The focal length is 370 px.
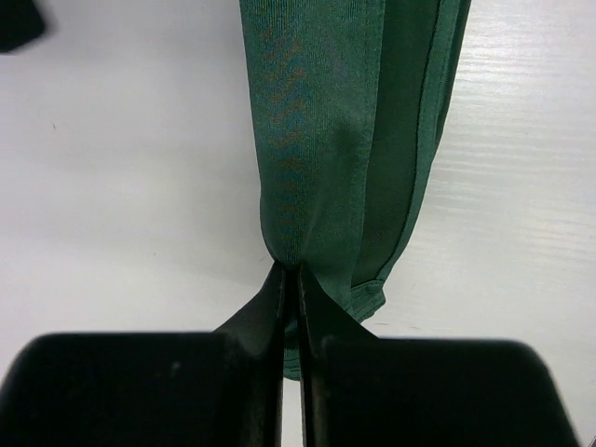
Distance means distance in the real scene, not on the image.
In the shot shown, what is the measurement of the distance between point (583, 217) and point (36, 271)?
35.8cm

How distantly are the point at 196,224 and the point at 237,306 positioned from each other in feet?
0.206

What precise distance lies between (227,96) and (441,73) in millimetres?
106

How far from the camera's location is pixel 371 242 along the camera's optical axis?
180 mm

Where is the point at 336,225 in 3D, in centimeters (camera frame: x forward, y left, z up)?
(14.6, -1.5, 0.0)

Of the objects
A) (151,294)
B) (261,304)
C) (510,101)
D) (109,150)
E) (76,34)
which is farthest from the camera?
(151,294)

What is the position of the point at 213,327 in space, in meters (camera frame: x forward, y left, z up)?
(0.260, 0.061, -0.073)

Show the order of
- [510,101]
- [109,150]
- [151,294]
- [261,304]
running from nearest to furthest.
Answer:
[261,304], [510,101], [109,150], [151,294]

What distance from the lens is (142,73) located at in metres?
0.197

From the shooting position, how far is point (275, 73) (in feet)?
0.400

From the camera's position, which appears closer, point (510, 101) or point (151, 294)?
point (510, 101)

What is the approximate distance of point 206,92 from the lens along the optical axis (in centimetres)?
19.4

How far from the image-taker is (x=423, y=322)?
0.222 m

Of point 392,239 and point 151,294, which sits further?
point 151,294

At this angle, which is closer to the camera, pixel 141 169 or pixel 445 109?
pixel 445 109

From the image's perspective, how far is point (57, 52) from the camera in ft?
0.666

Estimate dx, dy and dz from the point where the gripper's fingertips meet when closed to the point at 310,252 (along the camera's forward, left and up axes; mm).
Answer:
(-5, -8, 8)

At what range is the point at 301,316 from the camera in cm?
9.1

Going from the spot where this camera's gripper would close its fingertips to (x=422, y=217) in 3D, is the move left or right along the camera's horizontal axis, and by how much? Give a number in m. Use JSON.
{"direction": "right", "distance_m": 0.070}

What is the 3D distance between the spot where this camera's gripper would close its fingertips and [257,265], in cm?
8.6

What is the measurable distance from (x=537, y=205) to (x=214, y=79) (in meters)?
0.177

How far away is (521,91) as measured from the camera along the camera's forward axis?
0.536ft

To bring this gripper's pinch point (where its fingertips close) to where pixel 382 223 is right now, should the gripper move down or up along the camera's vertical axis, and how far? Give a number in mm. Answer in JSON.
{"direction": "up", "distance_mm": 19}

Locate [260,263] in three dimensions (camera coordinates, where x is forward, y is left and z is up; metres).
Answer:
(0.230, 0.024, -0.024)

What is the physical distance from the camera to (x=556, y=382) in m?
0.219

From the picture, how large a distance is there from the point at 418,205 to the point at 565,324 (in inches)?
4.37

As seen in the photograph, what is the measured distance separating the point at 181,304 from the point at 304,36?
0.202m
